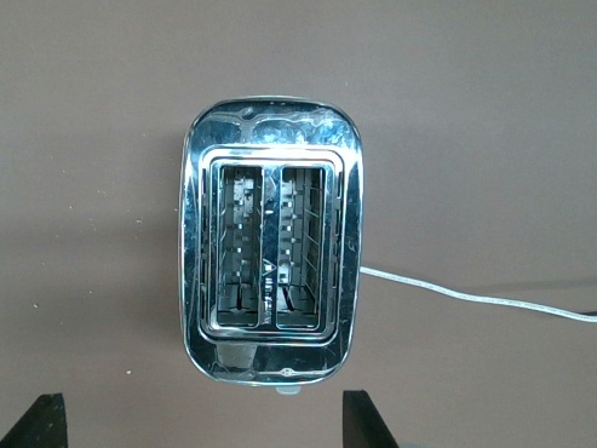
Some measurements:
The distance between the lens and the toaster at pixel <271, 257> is 39.6 centimeters.
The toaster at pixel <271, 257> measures 15.3 centimeters across.
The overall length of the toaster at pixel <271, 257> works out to 24.6 centimeters.
